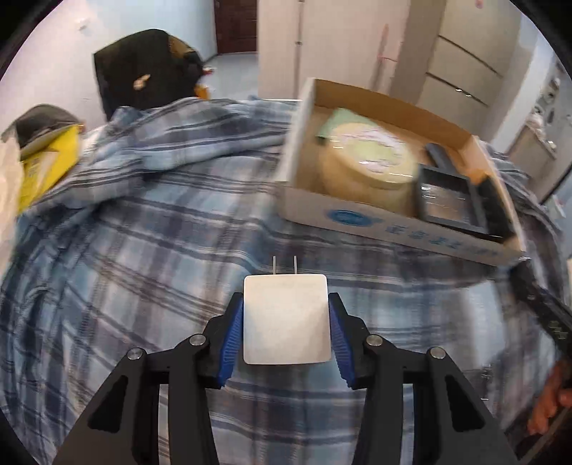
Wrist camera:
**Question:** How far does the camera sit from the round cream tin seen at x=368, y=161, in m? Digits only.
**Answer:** 0.128

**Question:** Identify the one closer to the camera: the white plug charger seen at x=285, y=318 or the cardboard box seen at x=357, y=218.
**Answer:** white plug charger

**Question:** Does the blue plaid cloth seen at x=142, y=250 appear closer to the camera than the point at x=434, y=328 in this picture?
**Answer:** No

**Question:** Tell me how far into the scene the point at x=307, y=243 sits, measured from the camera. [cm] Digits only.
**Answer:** 15.3

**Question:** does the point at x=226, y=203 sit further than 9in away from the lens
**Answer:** No

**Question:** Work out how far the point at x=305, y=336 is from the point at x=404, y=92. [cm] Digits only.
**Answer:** 149.7

